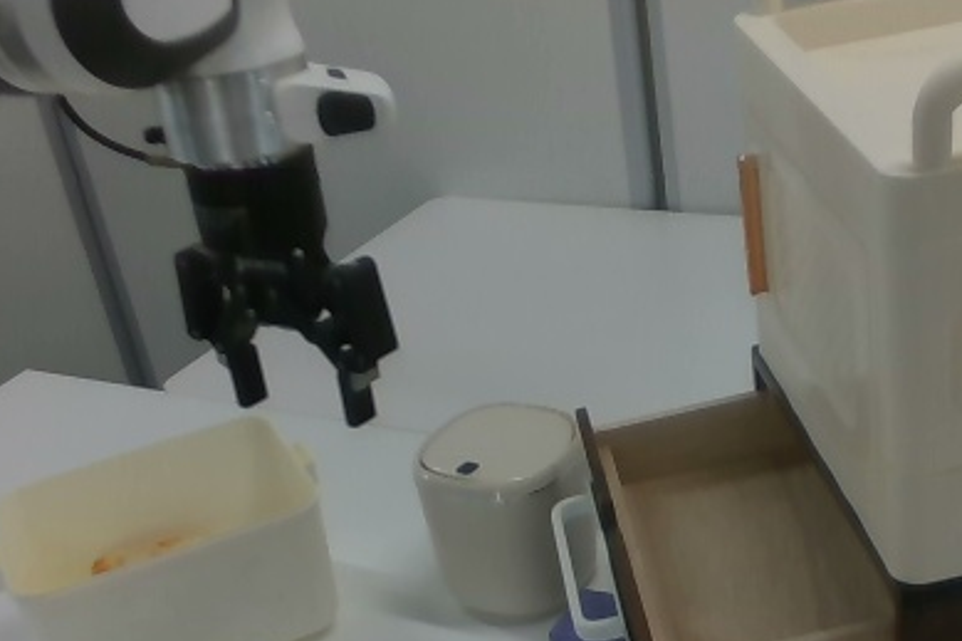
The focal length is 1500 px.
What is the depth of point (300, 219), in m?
0.86
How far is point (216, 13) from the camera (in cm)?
75.8
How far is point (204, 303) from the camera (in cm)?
93.9
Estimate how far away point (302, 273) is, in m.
0.88
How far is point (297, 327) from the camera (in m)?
0.89
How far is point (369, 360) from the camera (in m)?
0.88
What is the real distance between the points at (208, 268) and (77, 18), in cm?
23.3
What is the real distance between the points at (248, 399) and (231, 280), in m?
0.09
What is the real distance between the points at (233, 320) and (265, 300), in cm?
3.0
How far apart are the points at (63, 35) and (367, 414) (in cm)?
28.2
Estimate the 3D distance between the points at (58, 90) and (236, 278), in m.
0.17
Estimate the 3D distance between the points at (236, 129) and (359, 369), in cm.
15.4
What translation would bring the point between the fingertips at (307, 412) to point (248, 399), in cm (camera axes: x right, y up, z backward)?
-4.1, 0.9, -1.4
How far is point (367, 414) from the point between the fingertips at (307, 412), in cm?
5.6
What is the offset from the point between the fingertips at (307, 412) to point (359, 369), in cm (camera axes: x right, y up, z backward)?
4.1, 2.0, 5.2
